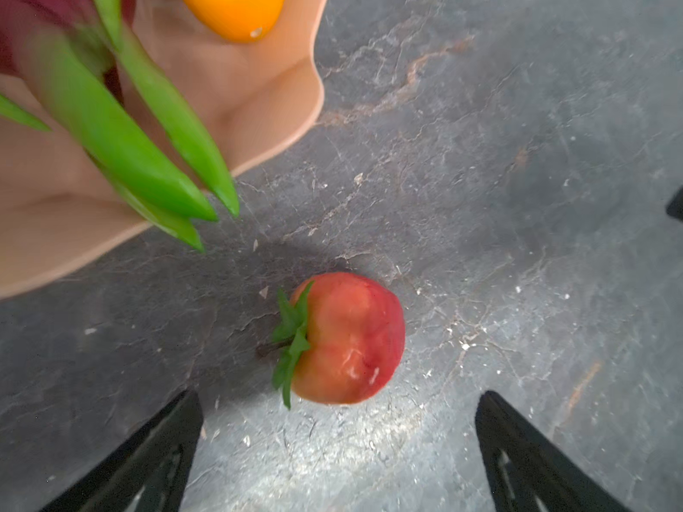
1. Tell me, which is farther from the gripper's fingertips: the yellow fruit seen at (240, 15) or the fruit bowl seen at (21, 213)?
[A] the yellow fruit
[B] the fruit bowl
[A] the yellow fruit
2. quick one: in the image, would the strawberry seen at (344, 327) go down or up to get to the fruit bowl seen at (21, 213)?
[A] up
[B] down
[A] up
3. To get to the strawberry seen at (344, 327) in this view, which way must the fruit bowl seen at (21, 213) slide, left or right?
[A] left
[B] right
[B] right
